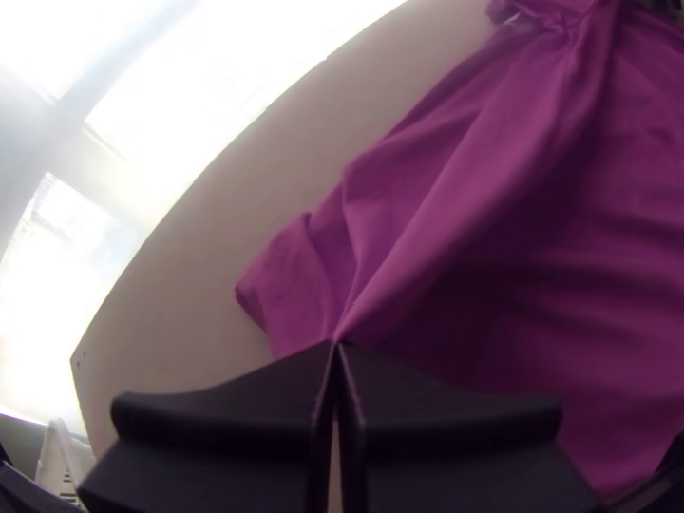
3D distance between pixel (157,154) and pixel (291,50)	25.7 centimetres
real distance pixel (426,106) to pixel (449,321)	17.1 centimetres
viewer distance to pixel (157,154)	40.2 centimetres
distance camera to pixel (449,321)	16.4 centimetres
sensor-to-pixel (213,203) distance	29.6 centimetres
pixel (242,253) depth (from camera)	25.3 centimetres
